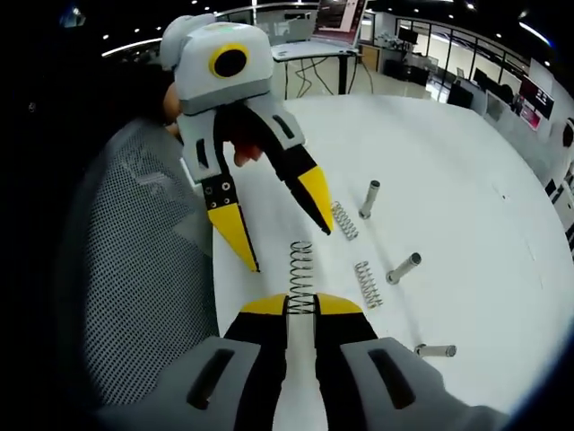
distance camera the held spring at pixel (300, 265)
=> Estimated at 8.1 inches.
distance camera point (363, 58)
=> Estimated at 132.0 inches.
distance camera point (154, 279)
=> Estimated at 5.9 inches.
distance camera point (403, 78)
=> Estimated at 123.2 inches.
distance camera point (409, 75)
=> Estimated at 117.8 inches.
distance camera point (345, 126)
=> Estimated at 14.9 inches.
